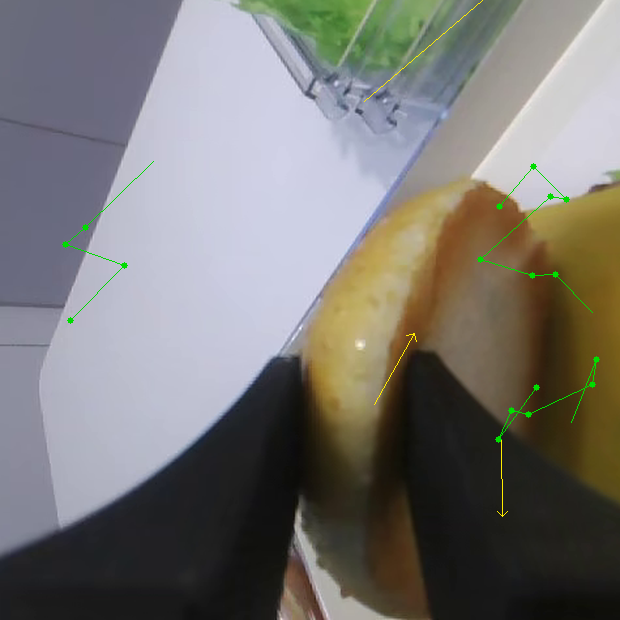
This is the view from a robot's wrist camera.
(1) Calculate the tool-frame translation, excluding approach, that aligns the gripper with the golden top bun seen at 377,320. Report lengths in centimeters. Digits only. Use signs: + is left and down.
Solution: (-0.4, -2.3)
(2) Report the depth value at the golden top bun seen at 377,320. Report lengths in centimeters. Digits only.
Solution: 11.0
